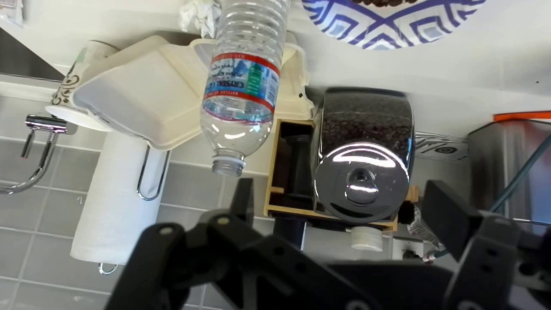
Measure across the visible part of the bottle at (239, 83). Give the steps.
Actual size ≈ 6.1 cm
Endpoints: (207, 78), (278, 91)
Size in the image = √((278 - 207)² + (91 - 78)²) = 72 px
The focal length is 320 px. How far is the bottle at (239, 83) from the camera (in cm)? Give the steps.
Depth = focal length · actual size / size in the image = 320 · 6.1 / 72 = 27.1 cm
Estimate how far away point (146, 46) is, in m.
0.39
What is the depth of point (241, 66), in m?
0.26
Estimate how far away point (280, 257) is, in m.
0.09
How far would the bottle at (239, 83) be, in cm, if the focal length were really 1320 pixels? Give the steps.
Depth = focal length · actual size / size in the image = 1320 · 6.1 / 72 = 111.8 cm
